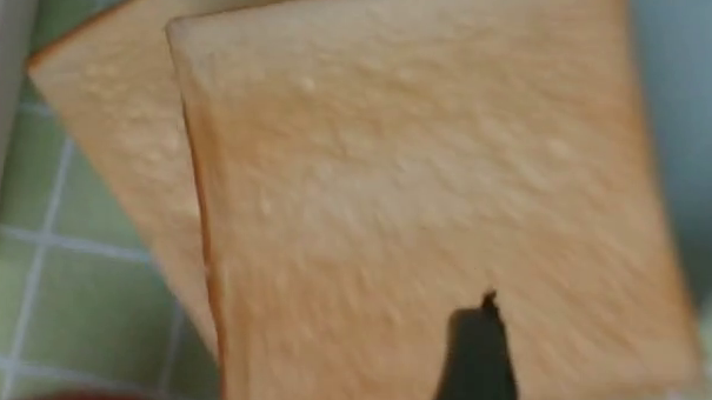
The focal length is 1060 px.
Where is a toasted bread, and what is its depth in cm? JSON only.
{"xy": [423, 148], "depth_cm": 26.3}
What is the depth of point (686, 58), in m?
0.286
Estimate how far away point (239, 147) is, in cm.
27.0
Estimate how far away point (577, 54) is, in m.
0.263
